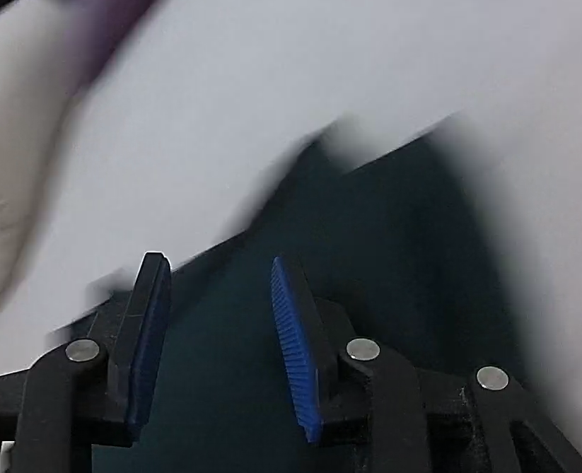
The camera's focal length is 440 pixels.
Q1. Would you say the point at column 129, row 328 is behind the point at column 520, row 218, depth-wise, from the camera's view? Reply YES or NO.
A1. NO

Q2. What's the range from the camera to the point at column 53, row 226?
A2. 19.5 inches

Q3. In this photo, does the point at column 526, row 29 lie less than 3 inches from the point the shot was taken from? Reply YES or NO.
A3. NO

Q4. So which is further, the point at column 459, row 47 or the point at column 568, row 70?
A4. The point at column 459, row 47

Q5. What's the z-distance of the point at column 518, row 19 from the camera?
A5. 4.9 inches

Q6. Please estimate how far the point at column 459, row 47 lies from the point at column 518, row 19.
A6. 1.0 inches

